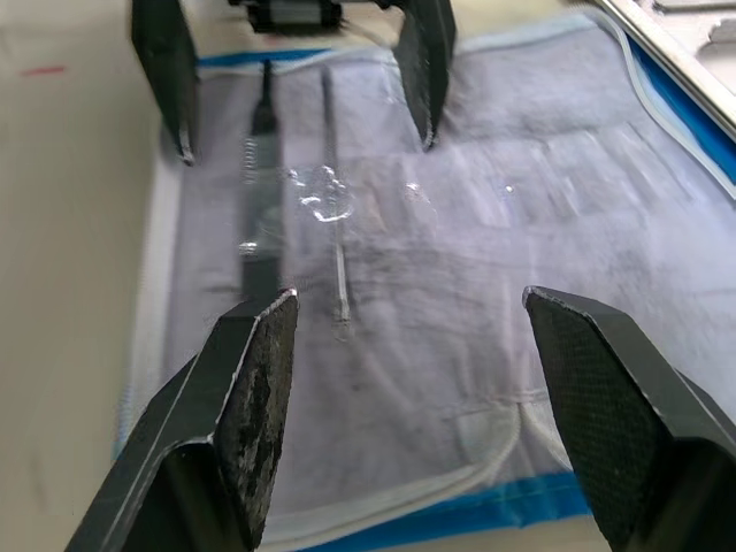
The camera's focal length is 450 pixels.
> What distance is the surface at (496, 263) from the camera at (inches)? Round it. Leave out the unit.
5
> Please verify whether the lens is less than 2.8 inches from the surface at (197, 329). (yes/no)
no
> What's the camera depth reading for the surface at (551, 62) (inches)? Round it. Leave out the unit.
8
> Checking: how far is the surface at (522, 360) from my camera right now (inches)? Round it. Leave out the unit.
5
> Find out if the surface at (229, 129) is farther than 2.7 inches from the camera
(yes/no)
yes
